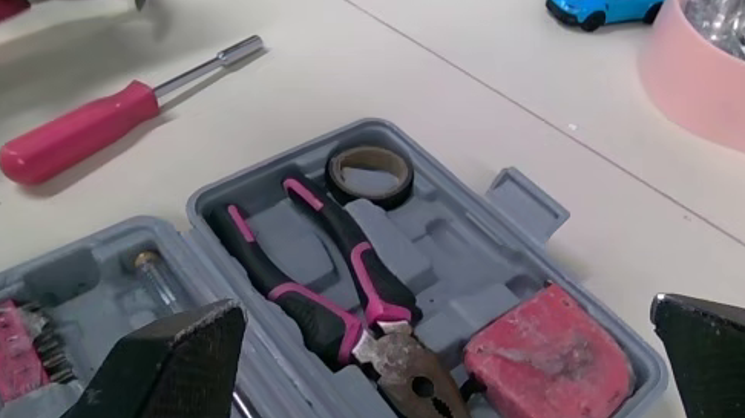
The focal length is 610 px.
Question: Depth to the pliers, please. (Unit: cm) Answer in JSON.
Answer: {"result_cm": 23.5}

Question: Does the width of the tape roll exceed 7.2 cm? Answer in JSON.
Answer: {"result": false}

